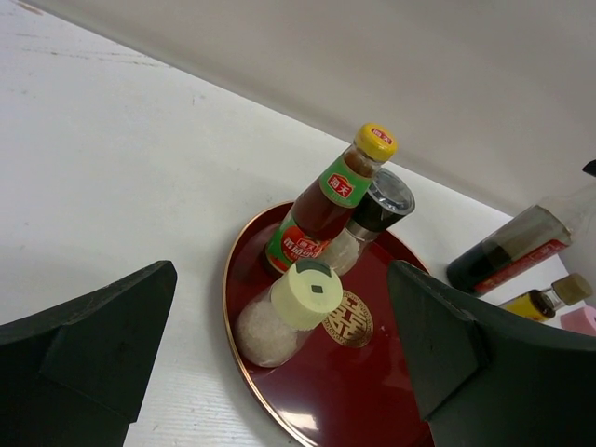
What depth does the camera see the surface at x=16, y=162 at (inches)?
Depth: 13.5 inches.
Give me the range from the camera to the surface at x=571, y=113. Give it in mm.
620 millimeters, roughly.
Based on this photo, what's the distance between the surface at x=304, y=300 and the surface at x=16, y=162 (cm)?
Around 30.6 centimeters, point to point.
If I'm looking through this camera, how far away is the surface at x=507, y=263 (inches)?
The surface at x=507, y=263 sits about 18.4 inches away.
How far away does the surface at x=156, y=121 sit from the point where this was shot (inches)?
Somewhere near 18.1 inches.
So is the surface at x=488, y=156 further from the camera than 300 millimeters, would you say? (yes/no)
yes
